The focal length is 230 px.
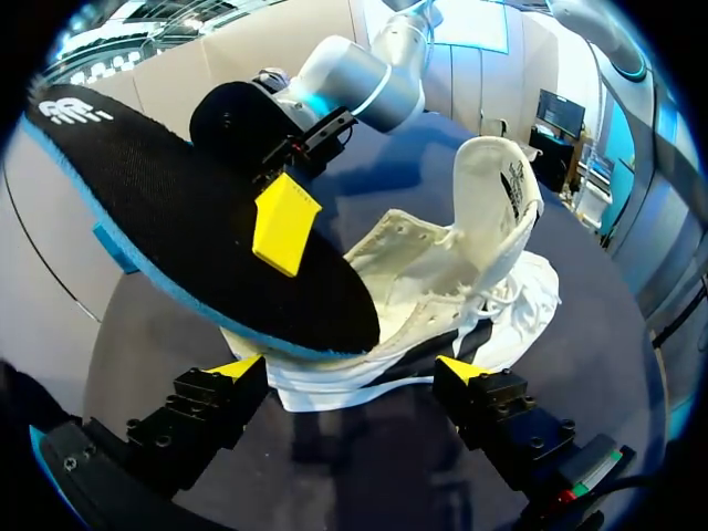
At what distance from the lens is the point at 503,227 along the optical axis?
3.92 inches

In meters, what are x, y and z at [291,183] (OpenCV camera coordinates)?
(-0.027, -0.039, 0.095)

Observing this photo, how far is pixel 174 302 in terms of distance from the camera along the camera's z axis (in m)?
0.269

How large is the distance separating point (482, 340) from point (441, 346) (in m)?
0.038

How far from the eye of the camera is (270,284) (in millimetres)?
76

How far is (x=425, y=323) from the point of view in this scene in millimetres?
105

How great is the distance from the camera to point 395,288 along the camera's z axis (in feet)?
0.564

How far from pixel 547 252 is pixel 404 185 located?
0.259 metres

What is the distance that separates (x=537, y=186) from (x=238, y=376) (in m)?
0.132

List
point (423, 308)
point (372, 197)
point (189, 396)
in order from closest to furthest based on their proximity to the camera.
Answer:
point (189, 396) < point (423, 308) < point (372, 197)

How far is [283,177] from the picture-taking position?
3.69 inches

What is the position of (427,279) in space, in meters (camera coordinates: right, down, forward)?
(0.054, 0.006, 0.162)

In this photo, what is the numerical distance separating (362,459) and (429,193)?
14.61 inches

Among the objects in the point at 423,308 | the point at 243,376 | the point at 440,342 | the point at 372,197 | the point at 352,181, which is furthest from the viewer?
the point at 352,181

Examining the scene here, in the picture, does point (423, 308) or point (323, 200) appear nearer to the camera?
point (423, 308)

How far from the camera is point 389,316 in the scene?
17.9 centimetres

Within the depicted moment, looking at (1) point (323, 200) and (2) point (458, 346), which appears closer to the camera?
(2) point (458, 346)

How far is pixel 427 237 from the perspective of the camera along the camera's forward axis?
14.1 cm

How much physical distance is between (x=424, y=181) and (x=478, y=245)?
0.294 m

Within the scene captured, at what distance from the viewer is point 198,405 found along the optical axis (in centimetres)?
5.2

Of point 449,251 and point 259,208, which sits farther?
point 449,251

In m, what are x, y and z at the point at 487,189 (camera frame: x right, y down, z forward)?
(0.069, -0.042, 0.100)

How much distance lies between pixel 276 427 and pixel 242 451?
1.74 inches
